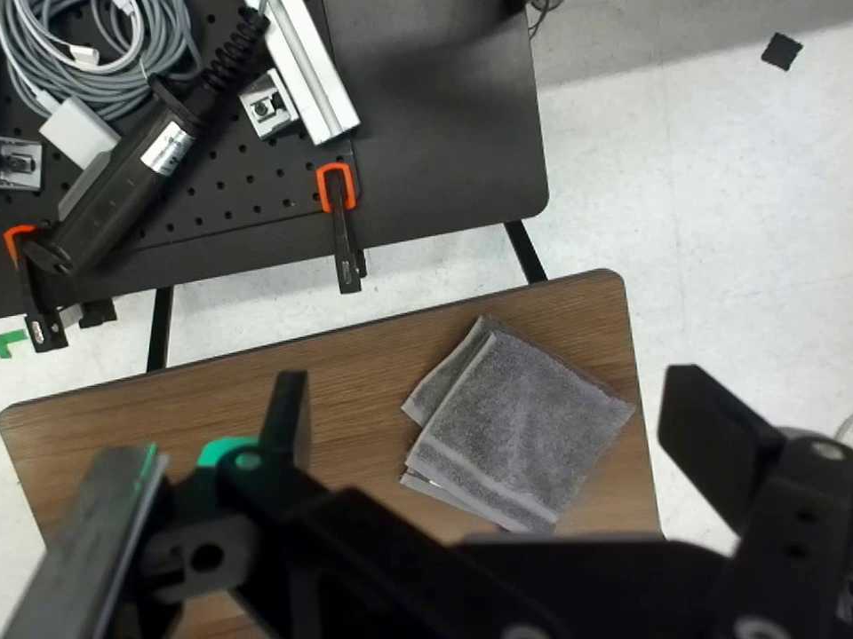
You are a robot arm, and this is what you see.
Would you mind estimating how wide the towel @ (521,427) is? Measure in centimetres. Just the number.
19.0
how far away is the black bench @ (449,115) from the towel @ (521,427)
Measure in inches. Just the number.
12.0
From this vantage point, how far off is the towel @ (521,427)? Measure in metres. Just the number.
0.642
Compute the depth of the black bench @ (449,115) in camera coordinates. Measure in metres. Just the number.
0.594
